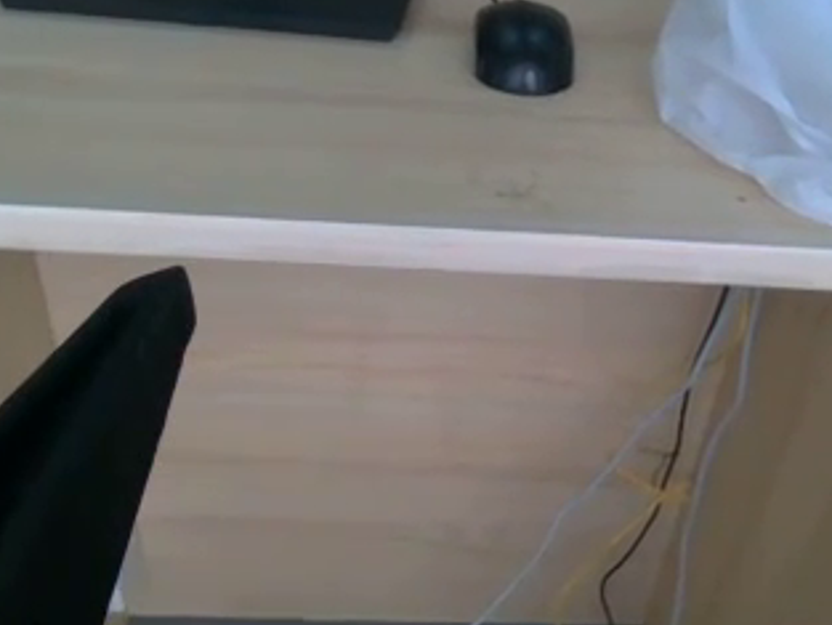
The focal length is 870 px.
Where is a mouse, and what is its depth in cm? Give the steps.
Location: (522, 35)
Endpoints: (477, 47), (572, 47)
Span in pixels = 572 - 477 = 95 px
Real span ≈ 4.9 cm
Distance from the camera = focal length * real span / span in pixels = 870 * 4.9 / 95 = 44.9 cm
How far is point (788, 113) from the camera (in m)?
0.356
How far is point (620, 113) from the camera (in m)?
0.424
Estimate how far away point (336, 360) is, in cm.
95.6
